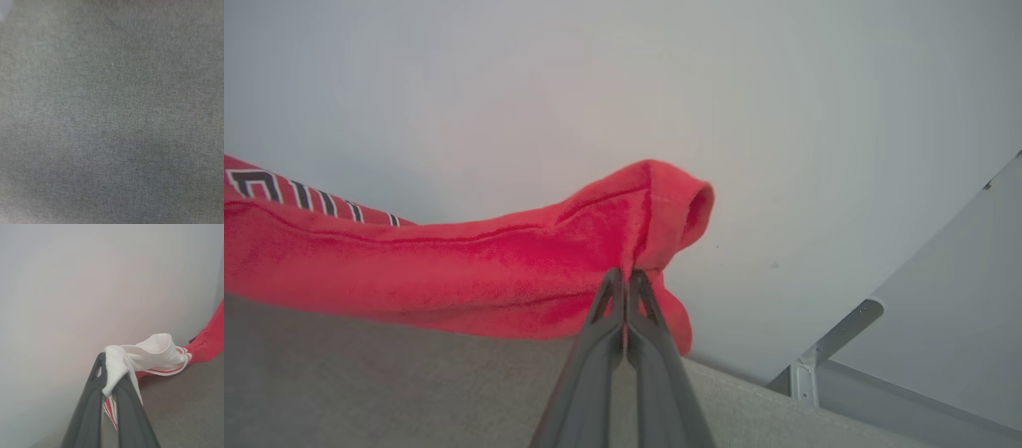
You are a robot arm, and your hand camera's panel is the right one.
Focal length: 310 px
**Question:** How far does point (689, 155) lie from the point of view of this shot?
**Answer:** about 27.3 centimeters

